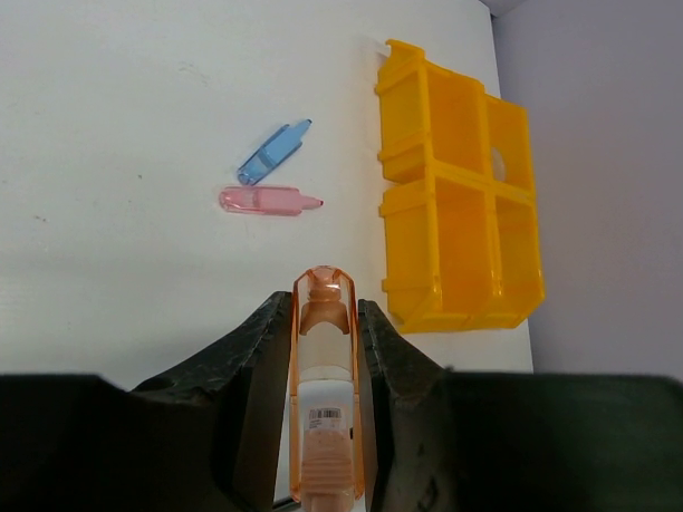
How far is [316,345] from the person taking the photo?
150 mm

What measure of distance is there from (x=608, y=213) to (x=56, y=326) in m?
0.723

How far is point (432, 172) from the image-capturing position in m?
0.471

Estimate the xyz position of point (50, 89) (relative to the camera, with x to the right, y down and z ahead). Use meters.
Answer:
(-0.212, -0.121, 0.316)

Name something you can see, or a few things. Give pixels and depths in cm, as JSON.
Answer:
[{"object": "yellow tray", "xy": [395, 254], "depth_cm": 50.4}]

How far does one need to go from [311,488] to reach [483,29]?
2.688 feet

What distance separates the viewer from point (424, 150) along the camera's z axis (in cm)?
47.4

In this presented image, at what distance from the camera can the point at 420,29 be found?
0.634 metres

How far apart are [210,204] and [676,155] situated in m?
0.633

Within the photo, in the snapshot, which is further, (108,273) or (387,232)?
(387,232)

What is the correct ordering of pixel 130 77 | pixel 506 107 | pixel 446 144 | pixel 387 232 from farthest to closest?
pixel 506 107 > pixel 446 144 > pixel 387 232 > pixel 130 77

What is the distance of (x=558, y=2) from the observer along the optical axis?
0.739 m

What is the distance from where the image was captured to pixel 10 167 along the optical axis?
29.3 centimetres

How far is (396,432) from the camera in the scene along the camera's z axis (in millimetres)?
47

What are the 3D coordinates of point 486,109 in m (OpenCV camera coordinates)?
(0.187, -0.189, 0.566)

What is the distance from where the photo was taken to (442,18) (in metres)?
0.680

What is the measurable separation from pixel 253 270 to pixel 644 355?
58.3 cm

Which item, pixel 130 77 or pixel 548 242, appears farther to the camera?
pixel 548 242
